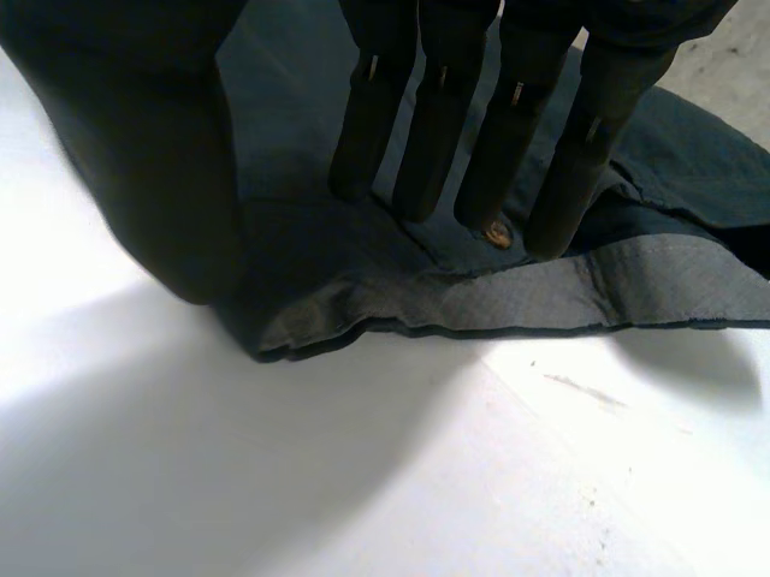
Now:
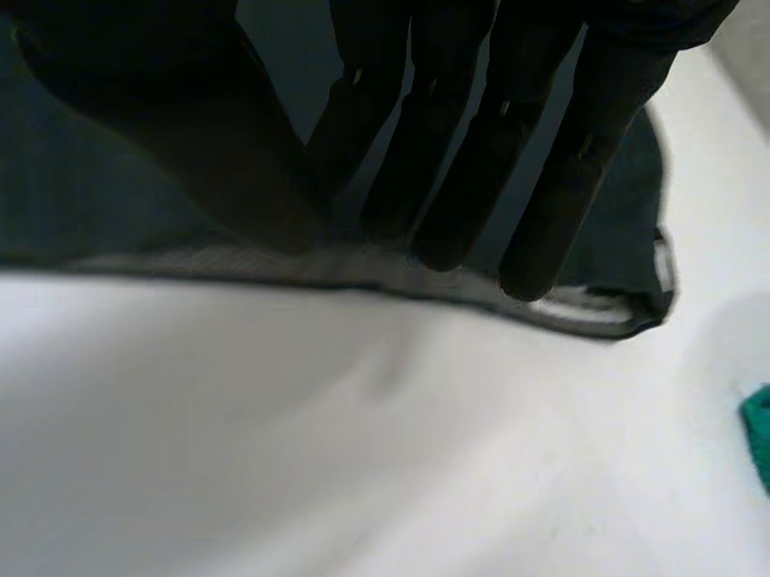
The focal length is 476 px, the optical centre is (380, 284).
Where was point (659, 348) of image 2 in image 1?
out of view
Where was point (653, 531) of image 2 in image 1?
out of view
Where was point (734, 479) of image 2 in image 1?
out of view
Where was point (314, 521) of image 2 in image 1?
out of view
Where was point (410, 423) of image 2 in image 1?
out of view
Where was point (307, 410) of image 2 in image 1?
out of view
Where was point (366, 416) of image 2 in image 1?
out of view
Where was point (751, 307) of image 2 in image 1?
out of view
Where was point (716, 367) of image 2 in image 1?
out of view
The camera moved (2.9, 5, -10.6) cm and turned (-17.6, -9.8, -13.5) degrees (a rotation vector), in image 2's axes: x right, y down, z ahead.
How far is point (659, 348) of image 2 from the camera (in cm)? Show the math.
Same point in image 1: out of view, so can't triangulate
Estimated depth ≈ 30.6 cm
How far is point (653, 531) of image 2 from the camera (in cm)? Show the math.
Same point in image 1: out of view, so can't triangulate
Estimated depth ≈ 24.4 cm
